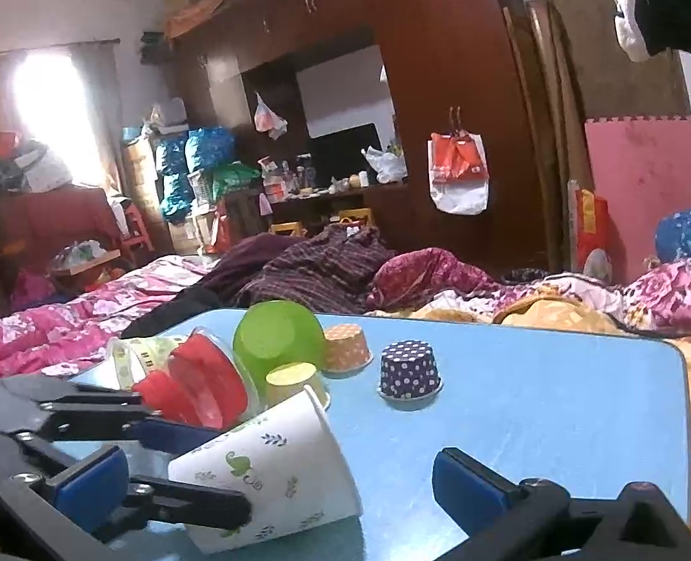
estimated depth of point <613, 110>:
226 cm
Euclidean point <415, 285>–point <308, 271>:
33 cm
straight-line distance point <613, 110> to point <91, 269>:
326 cm
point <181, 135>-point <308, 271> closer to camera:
point <308, 271>
